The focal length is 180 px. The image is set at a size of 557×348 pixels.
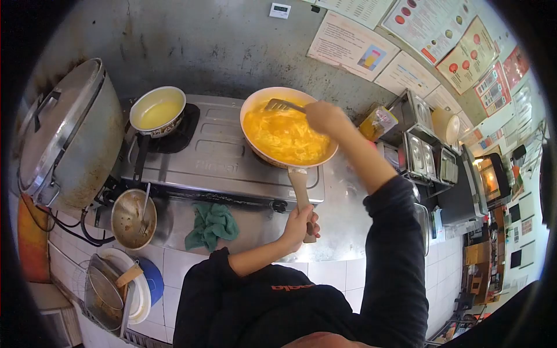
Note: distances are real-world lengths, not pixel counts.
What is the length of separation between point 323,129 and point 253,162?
0.289m

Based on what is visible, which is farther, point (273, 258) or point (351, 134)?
point (273, 258)

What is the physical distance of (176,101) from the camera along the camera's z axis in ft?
1.448

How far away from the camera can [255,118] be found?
0.502m

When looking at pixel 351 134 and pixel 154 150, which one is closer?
pixel 351 134

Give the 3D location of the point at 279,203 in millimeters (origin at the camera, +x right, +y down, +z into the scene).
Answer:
(-9, 62, 545)

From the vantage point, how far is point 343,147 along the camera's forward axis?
27.8cm

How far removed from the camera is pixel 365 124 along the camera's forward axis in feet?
2.481

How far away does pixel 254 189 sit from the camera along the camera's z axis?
523 millimetres

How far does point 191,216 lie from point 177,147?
0.224 metres

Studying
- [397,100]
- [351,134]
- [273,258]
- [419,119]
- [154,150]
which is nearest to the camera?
[351,134]

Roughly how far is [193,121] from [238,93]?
0.925 ft

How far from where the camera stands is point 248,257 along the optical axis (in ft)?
1.081

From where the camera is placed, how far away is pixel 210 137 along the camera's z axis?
0.519 m

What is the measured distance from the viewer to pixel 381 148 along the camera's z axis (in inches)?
30.76

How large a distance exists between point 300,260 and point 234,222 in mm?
260

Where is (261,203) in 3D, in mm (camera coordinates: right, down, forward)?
(-63, 61, 543)

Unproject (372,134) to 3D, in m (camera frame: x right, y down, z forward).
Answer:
(0.441, -0.236, 0.769)

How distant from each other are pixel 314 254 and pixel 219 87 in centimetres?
76.8

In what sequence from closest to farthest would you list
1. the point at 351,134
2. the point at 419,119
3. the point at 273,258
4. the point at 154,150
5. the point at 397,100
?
the point at 351,134
the point at 273,258
the point at 154,150
the point at 419,119
the point at 397,100

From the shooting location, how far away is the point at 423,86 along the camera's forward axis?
0.523m

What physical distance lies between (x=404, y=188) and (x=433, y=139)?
960mm

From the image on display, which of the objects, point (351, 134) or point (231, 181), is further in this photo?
point (231, 181)
